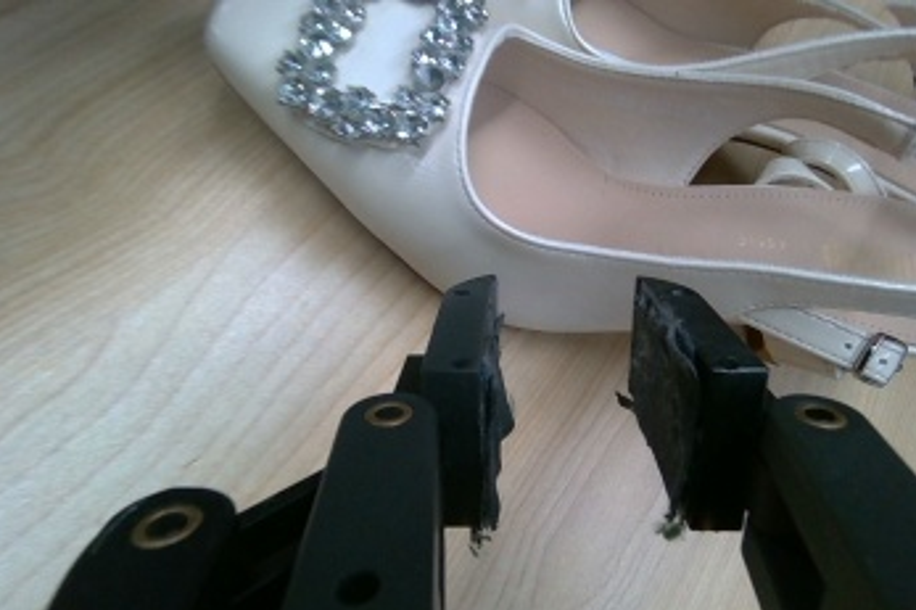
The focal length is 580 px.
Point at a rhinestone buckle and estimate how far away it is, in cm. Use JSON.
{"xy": [347, 112], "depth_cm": 13.5}
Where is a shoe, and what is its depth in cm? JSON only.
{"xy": [539, 194], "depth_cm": 17.0}
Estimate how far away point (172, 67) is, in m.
0.162
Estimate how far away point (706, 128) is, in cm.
16.8
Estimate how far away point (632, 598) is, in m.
0.166
